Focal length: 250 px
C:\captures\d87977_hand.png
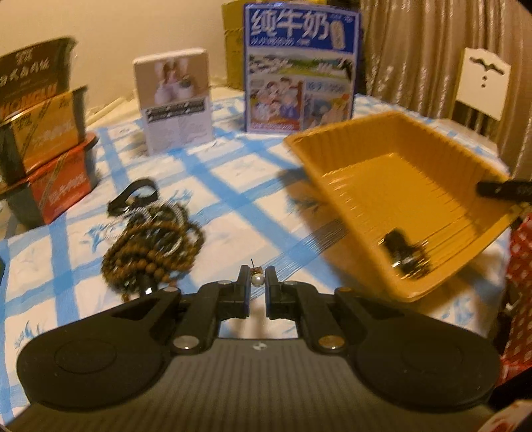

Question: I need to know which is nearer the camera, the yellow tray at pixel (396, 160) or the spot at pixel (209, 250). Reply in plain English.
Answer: Comparing the yellow tray at pixel (396, 160) and the spot at pixel (209, 250), the smaller distance from the camera belongs to the spot at pixel (209, 250).

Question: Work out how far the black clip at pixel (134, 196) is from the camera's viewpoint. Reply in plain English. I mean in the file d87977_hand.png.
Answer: The distance between the camera and the black clip at pixel (134, 196) comes out to 0.314 m.

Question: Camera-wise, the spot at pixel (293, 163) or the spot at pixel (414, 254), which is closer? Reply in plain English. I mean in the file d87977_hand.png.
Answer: Of the spot at pixel (293, 163) and the spot at pixel (414, 254), the one in front from the camera's view is the spot at pixel (414, 254).

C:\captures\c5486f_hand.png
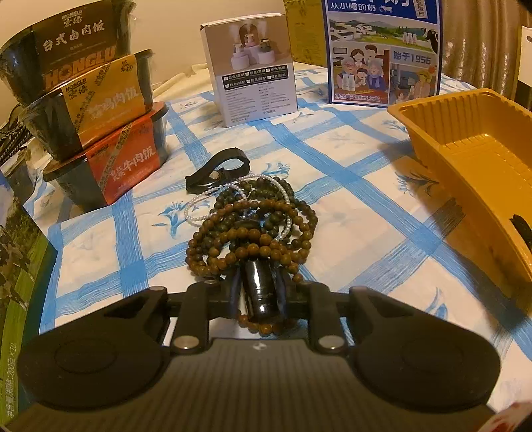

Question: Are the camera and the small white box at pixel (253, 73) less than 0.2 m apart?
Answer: no

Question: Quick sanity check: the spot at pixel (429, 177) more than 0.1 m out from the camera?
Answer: yes

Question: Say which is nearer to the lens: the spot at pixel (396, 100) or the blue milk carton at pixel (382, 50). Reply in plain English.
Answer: Between the spot at pixel (396, 100) and the blue milk carton at pixel (382, 50), the one more in the foreground is the blue milk carton at pixel (382, 50).

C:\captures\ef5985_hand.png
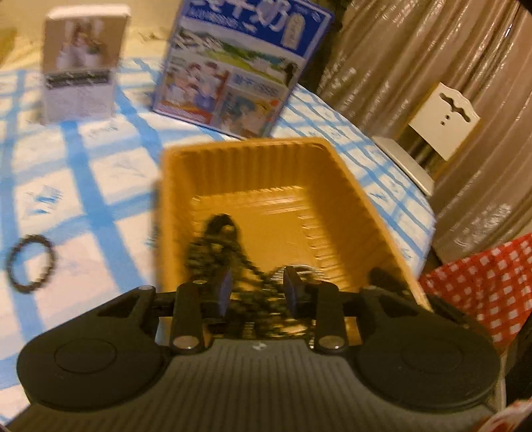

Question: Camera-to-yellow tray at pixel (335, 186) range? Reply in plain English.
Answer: The yellow tray at pixel (335, 186) sits 0.297 m from the camera.

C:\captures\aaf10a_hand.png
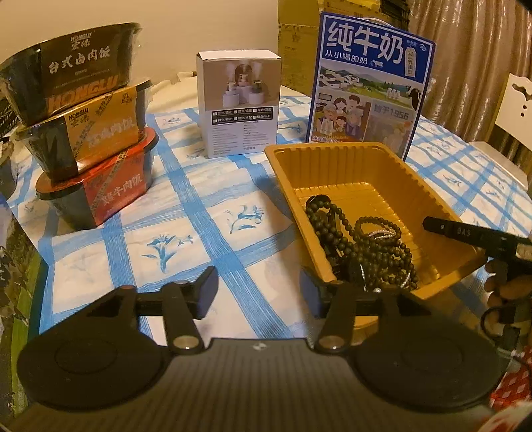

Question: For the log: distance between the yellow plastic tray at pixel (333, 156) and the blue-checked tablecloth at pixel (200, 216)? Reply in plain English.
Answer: The distance from the yellow plastic tray at pixel (333, 156) to the blue-checked tablecloth at pixel (200, 216) is 0.216 m.

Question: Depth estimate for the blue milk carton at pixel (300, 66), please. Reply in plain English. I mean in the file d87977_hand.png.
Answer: The blue milk carton at pixel (300, 66) appears at a camera distance of 0.412 m.

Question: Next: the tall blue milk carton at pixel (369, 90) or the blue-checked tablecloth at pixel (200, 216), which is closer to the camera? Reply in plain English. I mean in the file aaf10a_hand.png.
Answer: Of the tall blue milk carton at pixel (369, 90) and the blue-checked tablecloth at pixel (200, 216), nearest the camera position is the blue-checked tablecloth.

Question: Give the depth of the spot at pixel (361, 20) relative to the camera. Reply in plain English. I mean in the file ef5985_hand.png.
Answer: The camera is separated from the spot at pixel (361, 20) by 1.241 m.

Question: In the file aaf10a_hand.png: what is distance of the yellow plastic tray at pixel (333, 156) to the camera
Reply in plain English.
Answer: The yellow plastic tray at pixel (333, 156) is at a depth of 0.362 m.

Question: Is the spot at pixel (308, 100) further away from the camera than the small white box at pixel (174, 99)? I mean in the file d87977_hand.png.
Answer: yes

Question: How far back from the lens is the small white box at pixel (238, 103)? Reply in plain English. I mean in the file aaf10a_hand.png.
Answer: In camera coordinates, the small white box at pixel (238, 103) has a depth of 0.387 m.

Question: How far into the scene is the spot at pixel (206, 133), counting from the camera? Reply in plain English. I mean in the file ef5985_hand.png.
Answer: The spot at pixel (206, 133) appears at a camera distance of 0.409 m.

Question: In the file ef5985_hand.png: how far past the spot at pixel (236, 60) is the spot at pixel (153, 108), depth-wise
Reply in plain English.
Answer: Measured from the camera, the spot at pixel (153, 108) sits behind the spot at pixel (236, 60) by 0.052 m.

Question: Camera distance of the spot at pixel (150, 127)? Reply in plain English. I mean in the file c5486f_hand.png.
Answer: The z-distance from the camera to the spot at pixel (150, 127) is 0.295 m.

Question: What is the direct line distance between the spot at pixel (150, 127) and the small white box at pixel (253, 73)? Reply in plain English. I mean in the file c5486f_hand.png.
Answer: The spot at pixel (150, 127) and the small white box at pixel (253, 73) sit about 0.182 m from each other.

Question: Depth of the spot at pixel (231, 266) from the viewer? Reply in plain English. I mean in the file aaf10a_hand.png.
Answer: The estimated depth of the spot at pixel (231, 266) from the camera is 0.263 m.

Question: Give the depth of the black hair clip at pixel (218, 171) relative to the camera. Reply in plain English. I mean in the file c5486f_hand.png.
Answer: The camera is separated from the black hair clip at pixel (218, 171) by 0.288 m.

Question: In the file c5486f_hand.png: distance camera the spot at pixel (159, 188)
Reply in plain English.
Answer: Seen from the camera, the spot at pixel (159, 188) lies at a depth of 0.289 m.

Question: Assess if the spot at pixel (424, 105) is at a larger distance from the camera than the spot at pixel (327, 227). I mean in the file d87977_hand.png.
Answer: yes

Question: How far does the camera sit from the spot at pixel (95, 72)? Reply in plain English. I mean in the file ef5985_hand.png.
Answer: The camera sees the spot at pixel (95, 72) at a depth of 0.265 m.

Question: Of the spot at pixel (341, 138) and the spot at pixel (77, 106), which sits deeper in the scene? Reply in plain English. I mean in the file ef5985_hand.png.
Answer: Of the spot at pixel (341, 138) and the spot at pixel (77, 106), the one with the larger depth is the spot at pixel (341, 138).

